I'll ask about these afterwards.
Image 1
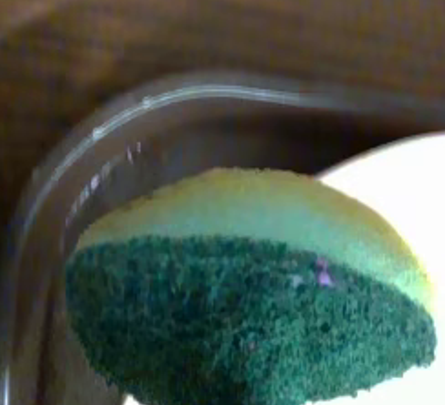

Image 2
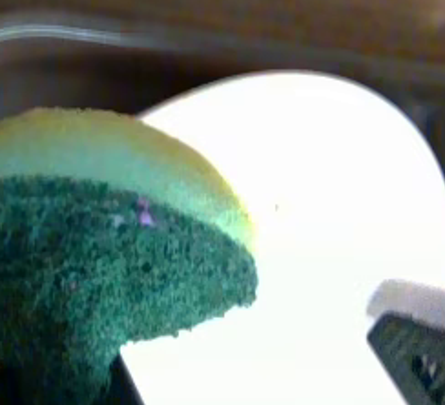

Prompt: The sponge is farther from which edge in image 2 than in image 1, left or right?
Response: right

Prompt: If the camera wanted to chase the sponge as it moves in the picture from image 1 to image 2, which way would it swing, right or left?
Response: left

